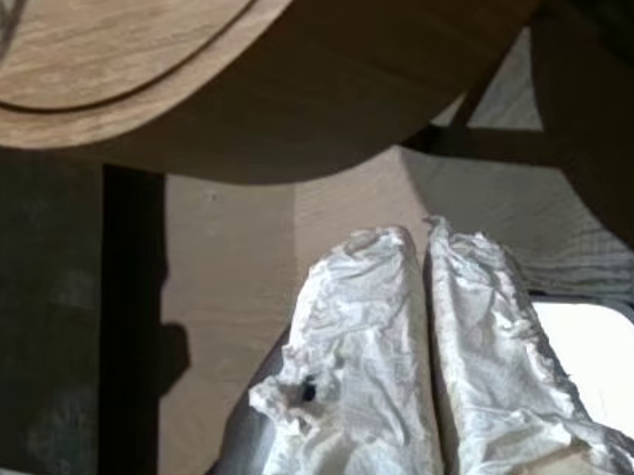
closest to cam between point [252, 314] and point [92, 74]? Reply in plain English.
Point [92, 74], I think.
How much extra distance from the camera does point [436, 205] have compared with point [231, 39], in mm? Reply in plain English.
Close to 640 mm.
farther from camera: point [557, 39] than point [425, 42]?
yes
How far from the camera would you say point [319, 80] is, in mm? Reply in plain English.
Close to 446 mm.
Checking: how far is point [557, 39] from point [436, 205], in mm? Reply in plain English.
About 198 mm.
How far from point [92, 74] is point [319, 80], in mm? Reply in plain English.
approx 102 mm
